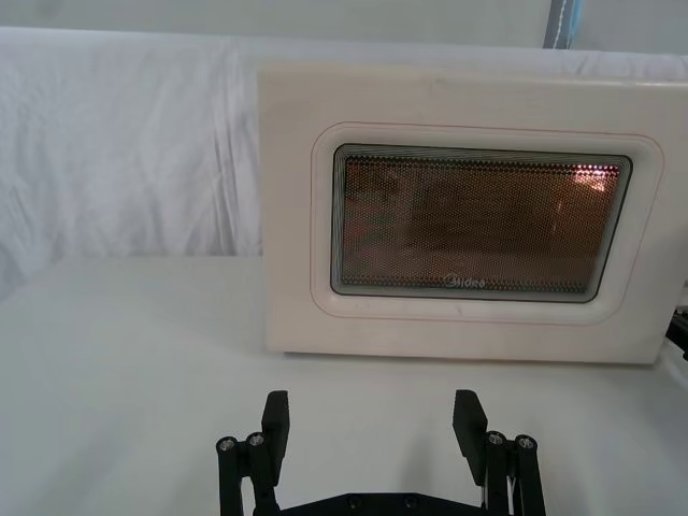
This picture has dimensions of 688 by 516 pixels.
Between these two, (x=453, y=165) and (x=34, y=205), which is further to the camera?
(x=34, y=205)

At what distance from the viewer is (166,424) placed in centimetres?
32.0

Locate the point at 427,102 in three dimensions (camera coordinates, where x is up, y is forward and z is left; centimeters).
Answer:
(11.1, 30.0, -5.7)

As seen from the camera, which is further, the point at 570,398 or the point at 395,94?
the point at 570,398

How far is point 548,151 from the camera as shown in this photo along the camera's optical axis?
0.323 meters

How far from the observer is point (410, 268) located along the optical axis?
1.178 ft

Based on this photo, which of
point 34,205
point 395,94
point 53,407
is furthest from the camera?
point 34,205

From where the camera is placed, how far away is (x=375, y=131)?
1.003 ft

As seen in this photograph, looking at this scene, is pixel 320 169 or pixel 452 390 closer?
pixel 320 169

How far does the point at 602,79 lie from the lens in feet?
1.002

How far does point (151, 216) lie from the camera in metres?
0.654

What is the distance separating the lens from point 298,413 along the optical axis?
0.332 meters

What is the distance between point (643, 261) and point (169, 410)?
1.368 ft

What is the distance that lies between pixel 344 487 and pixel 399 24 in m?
0.822

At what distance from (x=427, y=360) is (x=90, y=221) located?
55.1 cm

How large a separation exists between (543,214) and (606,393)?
16.4 cm

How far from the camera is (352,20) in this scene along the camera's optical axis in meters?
0.814

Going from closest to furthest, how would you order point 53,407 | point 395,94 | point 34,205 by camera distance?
point 395,94
point 53,407
point 34,205

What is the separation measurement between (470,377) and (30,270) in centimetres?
67.2

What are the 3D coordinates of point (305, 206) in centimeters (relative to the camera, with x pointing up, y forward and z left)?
(4.0, 32.4, 3.1)

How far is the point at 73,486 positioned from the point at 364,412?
0.661ft

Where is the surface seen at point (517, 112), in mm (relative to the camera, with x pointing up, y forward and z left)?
(106, 307, -124)

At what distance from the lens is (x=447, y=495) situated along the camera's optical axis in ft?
0.884
